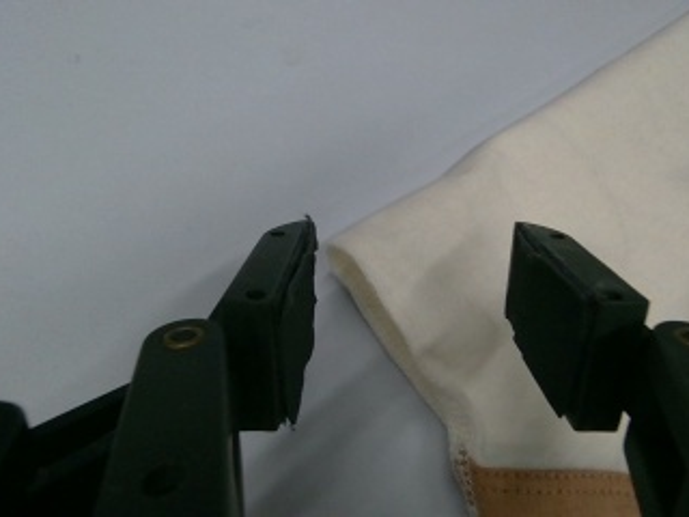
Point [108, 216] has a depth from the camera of 0.126 metres.
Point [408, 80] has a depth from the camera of 0.157 metres.
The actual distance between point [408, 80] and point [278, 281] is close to 0.106 metres.
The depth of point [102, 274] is 0.119 metres.
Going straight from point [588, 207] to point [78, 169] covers 0.149 metres.
